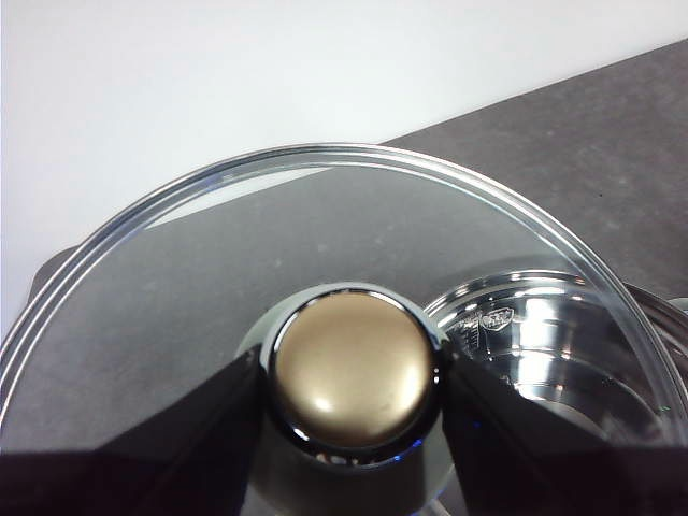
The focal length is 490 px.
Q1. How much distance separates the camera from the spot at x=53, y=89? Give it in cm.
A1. approx. 63.3 centimetres

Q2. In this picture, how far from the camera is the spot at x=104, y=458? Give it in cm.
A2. approx. 6.0 centimetres

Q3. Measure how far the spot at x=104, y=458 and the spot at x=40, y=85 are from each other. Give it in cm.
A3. approx. 71.7 centimetres

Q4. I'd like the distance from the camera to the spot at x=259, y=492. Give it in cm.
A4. approx. 11.4 centimetres

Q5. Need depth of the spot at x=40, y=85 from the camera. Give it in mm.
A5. approx. 625 millimetres

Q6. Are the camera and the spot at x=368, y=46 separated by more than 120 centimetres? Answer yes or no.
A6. no

